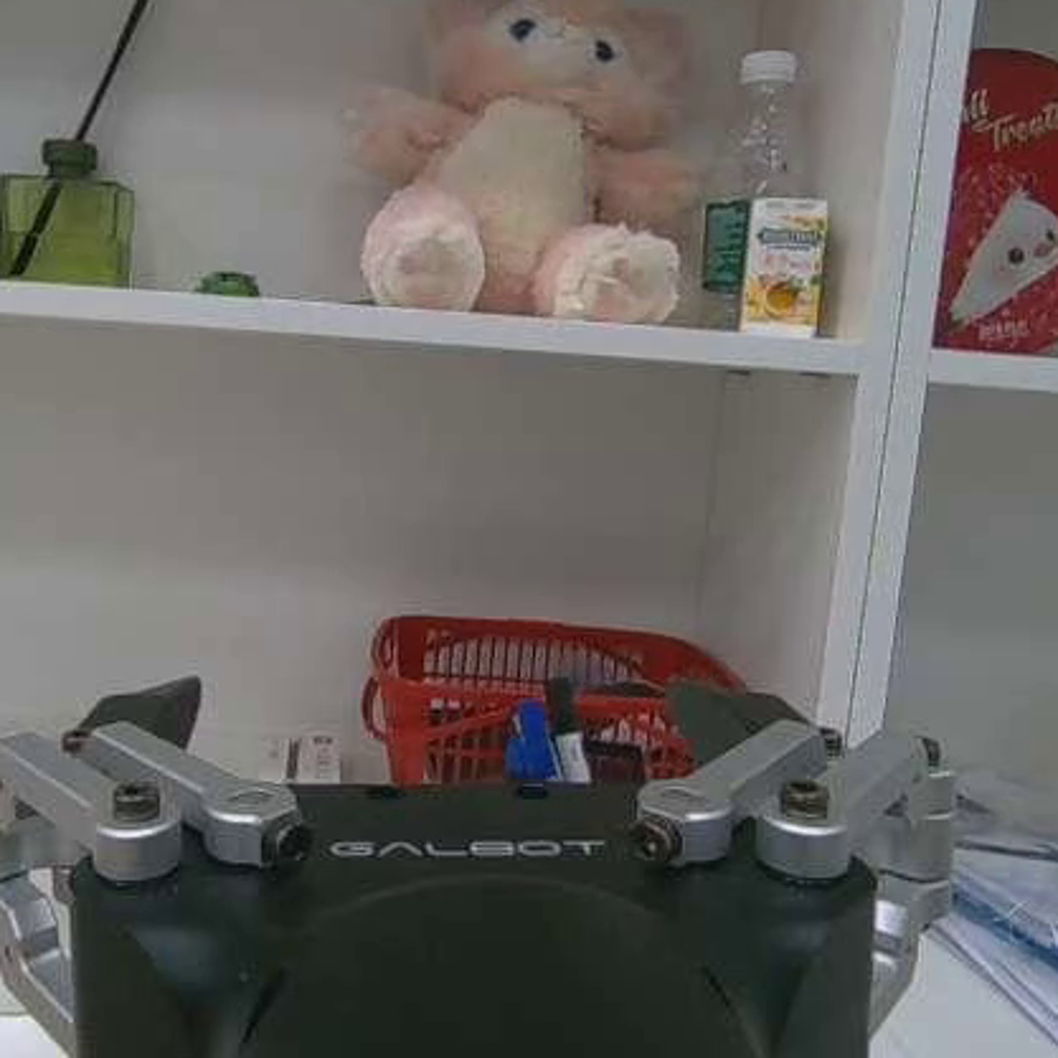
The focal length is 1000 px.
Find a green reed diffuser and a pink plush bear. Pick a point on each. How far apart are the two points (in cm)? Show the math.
Green reed diffuser: pixel (62, 219), depth ≈ 73.4 cm
Pink plush bear: pixel (536, 201), depth ≈ 63.6 cm
Difference across the image ≈ 33.4 cm
Depth difference = 73.4 - 63.6 = 9.8 cm
Straight-line distance = √(difference across the image² + depth difference²) = √(33.4² + 9.8²) = 34.8 cm
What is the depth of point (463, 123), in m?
0.68
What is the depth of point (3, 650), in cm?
81.2
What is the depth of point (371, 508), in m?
0.79
